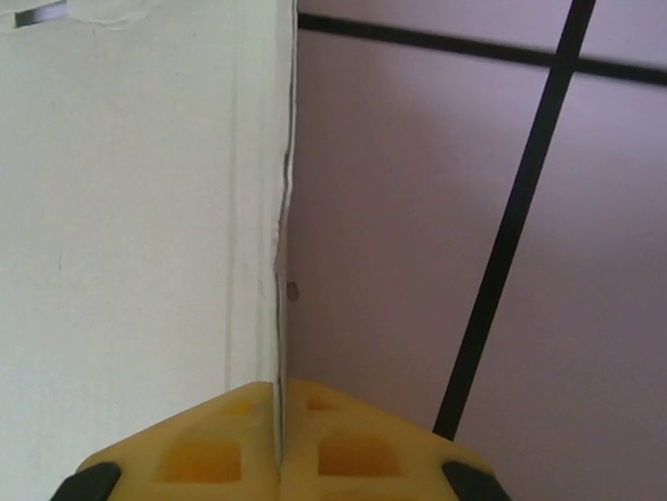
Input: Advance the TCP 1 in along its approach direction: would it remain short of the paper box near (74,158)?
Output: yes
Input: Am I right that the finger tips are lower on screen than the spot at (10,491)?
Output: No.
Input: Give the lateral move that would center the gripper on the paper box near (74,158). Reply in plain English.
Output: To line the gripper up with the paper box near (74,158), it needs to move 53 mm to the left.
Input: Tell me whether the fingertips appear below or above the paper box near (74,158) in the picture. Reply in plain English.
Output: In the picture, the fingertips are below the paper box near (74,158).
